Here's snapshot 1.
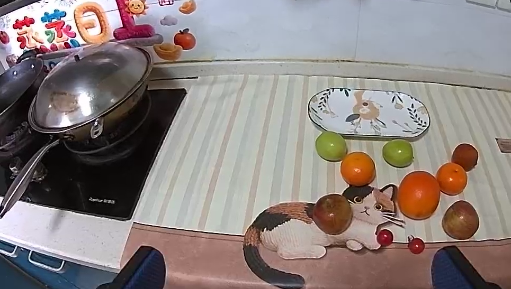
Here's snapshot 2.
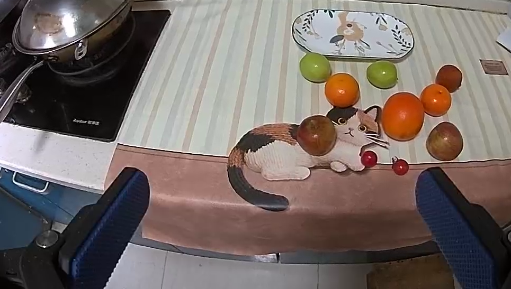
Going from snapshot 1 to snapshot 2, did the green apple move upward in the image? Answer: yes
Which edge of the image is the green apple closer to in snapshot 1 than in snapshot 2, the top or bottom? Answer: bottom
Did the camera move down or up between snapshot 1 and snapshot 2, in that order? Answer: down
